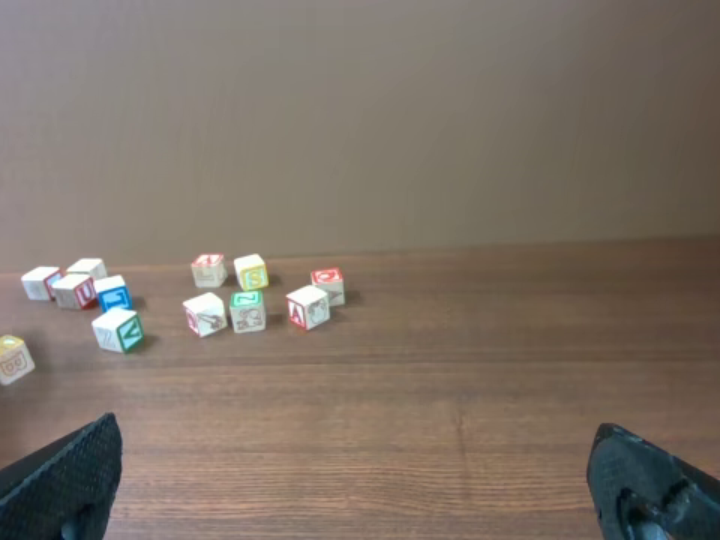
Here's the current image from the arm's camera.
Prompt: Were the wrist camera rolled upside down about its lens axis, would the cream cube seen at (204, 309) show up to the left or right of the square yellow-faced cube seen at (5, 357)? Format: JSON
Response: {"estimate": "left"}

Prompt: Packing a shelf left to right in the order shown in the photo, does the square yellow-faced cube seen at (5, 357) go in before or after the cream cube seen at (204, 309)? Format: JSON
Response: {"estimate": "before"}

